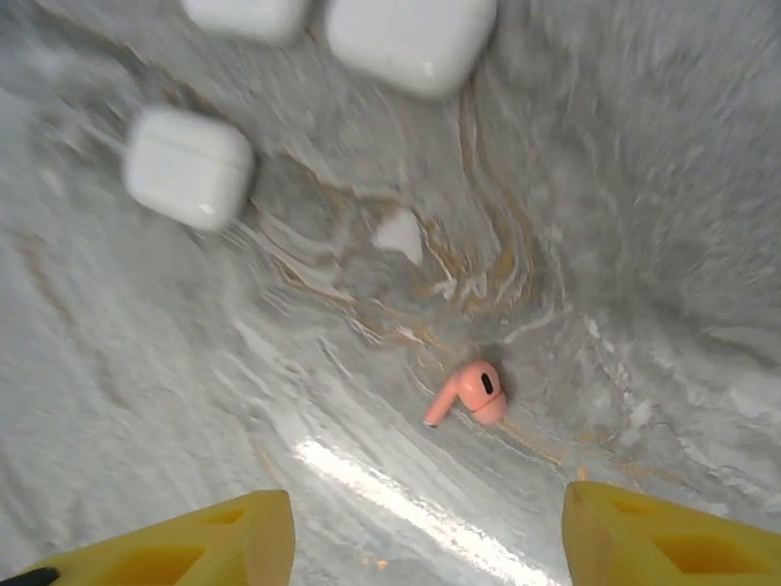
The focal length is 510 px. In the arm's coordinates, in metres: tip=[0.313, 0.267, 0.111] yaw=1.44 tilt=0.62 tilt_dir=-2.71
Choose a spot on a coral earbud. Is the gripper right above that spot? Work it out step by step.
Coral earbud: at (477, 384)
Where the gripper would land: (521, 429)
Offset right in the image ≈ -0.011 m
Offset up in the image ≈ 0.017 m
Image right, in the arm's axes = (cos(yaw), sin(yaw)) = (cos(1.44), sin(1.44)) = (0.130, 0.991)
Image up, in the arm's axes = (-sin(yaw), cos(yaw)) = (-0.991, 0.130)
Move = offset right · image right + offset up · image up = -0.011 · (0.130, 0.991) + 0.017 · (-0.991, 0.130) = (-0.018, -0.009) m
New position = tip + move = (0.313, 0.267) + (-0.018, -0.009) = (0.295, 0.258) m
Length of the move = √((-0.018)² + (-0.009)²) = 0.02012 m
Lined up (within 0.02 m)? 0.02012 ≥ 0.02, so no
